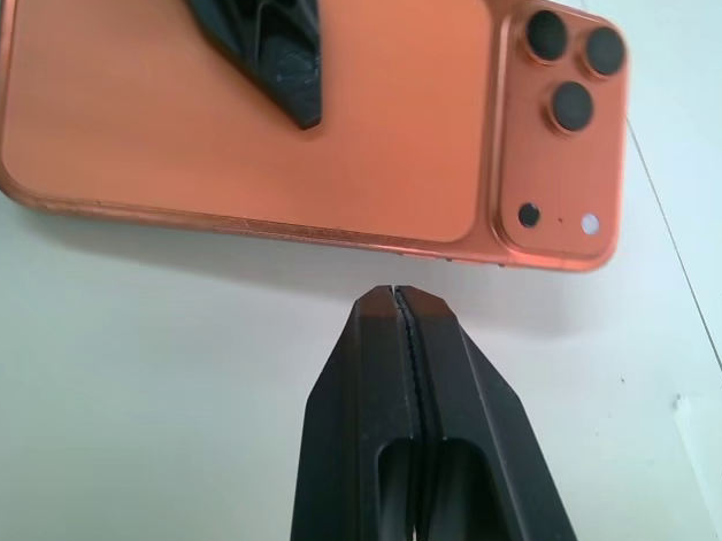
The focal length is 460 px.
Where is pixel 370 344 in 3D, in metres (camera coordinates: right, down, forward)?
(0.001, 0.011, 0.071)

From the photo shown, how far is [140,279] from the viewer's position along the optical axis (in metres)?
0.124

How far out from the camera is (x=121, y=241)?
126 mm

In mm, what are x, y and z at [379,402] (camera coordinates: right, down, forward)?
(3, 18, 61)

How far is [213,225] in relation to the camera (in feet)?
0.370

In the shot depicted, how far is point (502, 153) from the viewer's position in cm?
13.2

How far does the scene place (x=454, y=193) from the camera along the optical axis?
5.20 inches

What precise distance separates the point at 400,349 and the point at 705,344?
0.234 metres

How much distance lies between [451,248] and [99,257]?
98 mm

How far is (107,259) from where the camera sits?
0.403 feet

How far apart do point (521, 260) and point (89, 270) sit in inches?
4.80

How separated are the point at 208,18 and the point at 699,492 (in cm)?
24.4

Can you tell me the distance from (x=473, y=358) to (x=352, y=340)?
0.062 feet

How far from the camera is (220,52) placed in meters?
0.112

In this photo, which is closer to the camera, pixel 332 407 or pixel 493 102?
pixel 332 407

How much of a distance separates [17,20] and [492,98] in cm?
12.1

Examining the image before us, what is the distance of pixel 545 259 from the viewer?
137mm

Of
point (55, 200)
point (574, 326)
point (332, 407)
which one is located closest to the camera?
point (332, 407)

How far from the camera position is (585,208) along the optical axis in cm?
13.9

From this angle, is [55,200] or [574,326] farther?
[574,326]

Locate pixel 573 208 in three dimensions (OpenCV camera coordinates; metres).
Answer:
(0.064, -0.019, 0.138)

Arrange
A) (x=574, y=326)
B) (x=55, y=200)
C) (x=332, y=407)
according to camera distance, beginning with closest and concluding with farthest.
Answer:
1. (x=332, y=407)
2. (x=55, y=200)
3. (x=574, y=326)

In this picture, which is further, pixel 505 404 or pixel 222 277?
pixel 222 277
